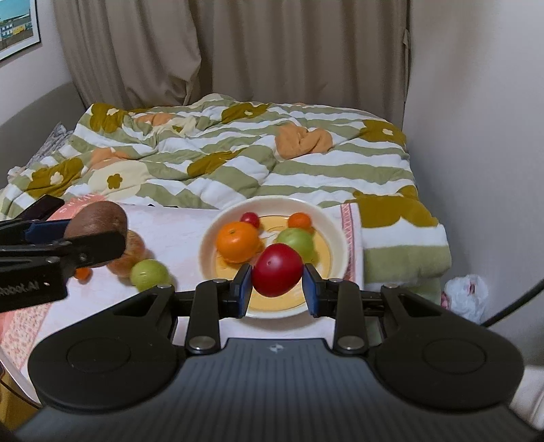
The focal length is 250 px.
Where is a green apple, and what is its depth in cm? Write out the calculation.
Pixel: (299, 240)
Edge pixels: (283, 230), (314, 253)
Size in the image = sqrt((314 - 283)^2 + (253 - 230)^2) = 39 px
Physical size ≈ 4.9 cm
Depth = focal length * physical size / size in the image = 250 * 4.9 / 39 = 31.4 cm
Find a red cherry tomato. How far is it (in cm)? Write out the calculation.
Pixel: (276, 272)
Edge pixels: (260, 293), (293, 249)
Size in the image = sqrt((293 - 260)^2 + (293 - 249)^2) = 55 px
Physical size ≈ 3.0 cm
Depth = focal length * physical size / size in the image = 250 * 3.0 / 55 = 13.6 cm
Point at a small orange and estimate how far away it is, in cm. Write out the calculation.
Pixel: (237, 241)
Edge pixels: (216, 247), (258, 236)
Size in the image = sqrt((258 - 216)^2 + (247 - 236)^2) = 43 px
Physical size ≈ 5.7 cm
Depth = focal length * physical size / size in the image = 250 * 5.7 / 43 = 33.1 cm
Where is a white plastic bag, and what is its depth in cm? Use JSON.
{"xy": [467, 292], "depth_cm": 51.9}
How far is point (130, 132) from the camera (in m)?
1.014
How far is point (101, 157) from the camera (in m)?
0.916
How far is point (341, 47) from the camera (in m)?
1.102
